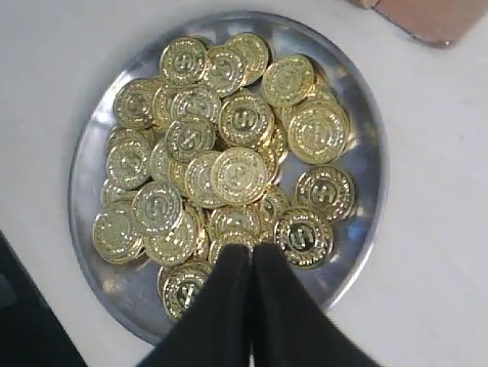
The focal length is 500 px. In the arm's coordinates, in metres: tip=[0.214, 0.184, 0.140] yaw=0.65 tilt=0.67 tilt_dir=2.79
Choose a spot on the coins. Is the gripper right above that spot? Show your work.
Coins: at (227, 163)
Going straight down, the gripper lands at: (356, 263)
Gap right in the image: about -0.075 m
Gap up in the image: about 0.055 m
Image right, in the arm's axes = (cos(yaw), sin(yaw)) = (cos(0.65), sin(0.65)) = (0.796, 0.605)
Image up, in the arm's axes = (-sin(yaw), cos(yaw)) = (-0.605, 0.796)
Move = gap right * image right + gap up * image up = -0.075 * (0.796, 0.605) + 0.055 * (-0.605, 0.796) = (-0.093, -0.002) m
Target = tip + move = (0.214, 0.184) + (-0.093, -0.002) = (0.121, 0.182) m
Length of the move = sqrt((-0.093)^2 + (-0.002)^2) = 0.093 m
Lined up (within 0.02 m)? 0.093 >= 0.02, so no
